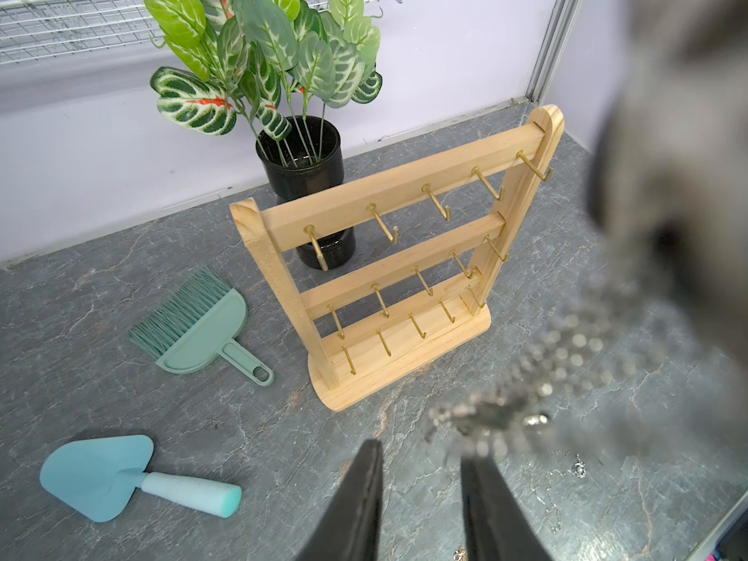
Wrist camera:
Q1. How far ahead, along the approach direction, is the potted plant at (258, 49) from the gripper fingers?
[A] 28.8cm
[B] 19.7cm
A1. A

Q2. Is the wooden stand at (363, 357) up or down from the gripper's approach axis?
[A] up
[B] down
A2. B

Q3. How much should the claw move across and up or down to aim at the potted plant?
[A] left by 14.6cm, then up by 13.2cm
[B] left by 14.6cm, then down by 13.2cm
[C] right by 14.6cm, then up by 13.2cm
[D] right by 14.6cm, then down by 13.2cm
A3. A

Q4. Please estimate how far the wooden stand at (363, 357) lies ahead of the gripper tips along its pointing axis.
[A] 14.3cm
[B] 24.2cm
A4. B

